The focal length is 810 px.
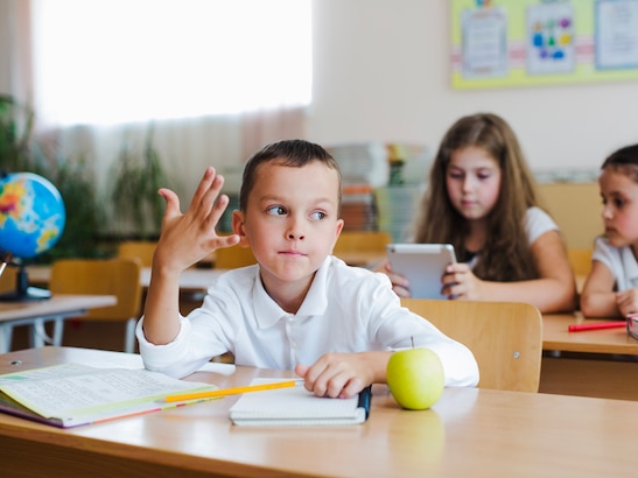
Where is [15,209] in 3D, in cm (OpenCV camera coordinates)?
(-108, -11, 291)

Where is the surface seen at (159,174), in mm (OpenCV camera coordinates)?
(-1117, -453, 5682)

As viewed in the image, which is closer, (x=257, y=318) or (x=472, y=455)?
(x=472, y=455)

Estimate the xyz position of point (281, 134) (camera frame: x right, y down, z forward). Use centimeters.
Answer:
(-25, -70, 540)

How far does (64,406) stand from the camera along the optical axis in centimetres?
108

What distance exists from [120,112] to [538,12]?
3173mm

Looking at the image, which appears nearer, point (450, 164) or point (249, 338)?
point (249, 338)

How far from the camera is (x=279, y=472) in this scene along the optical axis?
2.72ft

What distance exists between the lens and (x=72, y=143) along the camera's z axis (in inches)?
247

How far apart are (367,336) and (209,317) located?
0.30 m

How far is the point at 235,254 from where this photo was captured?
3.96m

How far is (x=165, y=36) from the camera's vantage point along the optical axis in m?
5.83

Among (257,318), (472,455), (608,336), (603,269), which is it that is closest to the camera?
(472,455)

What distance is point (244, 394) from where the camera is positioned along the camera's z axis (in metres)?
1.13

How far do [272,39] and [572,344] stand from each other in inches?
162

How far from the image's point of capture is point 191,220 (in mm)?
1236

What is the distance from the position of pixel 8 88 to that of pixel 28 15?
593 millimetres

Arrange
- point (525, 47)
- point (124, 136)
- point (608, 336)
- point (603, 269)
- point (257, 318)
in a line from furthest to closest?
point (124, 136)
point (525, 47)
point (603, 269)
point (608, 336)
point (257, 318)

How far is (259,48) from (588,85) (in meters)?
2.21

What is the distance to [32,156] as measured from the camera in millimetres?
5968

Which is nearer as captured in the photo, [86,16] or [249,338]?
[249,338]

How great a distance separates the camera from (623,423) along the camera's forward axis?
99 cm
